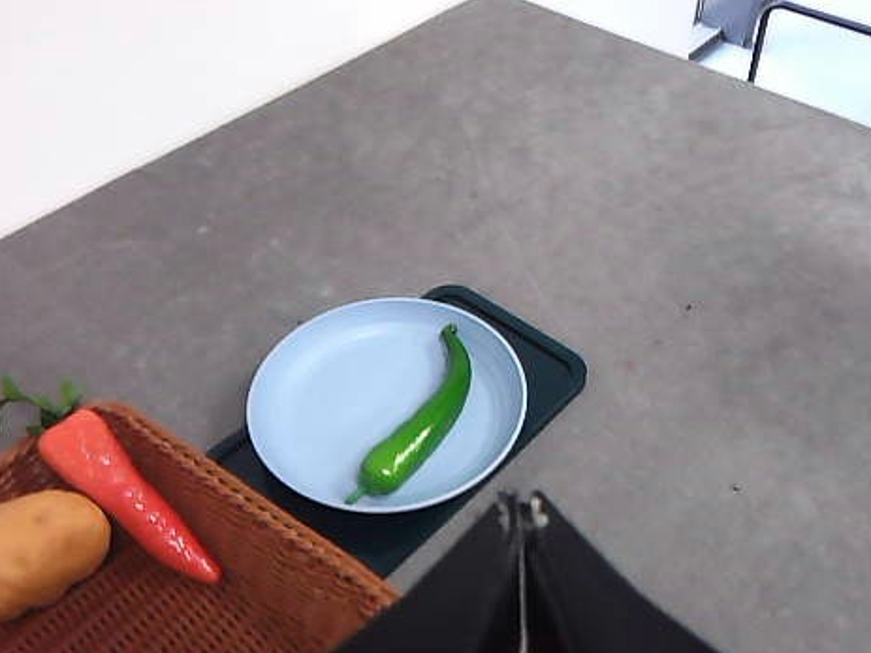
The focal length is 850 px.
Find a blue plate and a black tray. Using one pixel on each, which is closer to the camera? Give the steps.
Blue plate: at (354, 369), depth ≈ 67.2 cm
Black tray: at (380, 542), depth ≈ 56.5 cm
Comparison: 56.5 < 67.2
Closer to the camera: black tray
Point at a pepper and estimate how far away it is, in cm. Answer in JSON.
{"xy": [401, 454], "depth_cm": 59.9}
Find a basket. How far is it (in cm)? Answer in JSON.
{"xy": [138, 623], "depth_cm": 50.9}
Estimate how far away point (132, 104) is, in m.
0.82
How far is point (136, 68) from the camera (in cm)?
80.8
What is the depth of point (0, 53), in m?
0.70
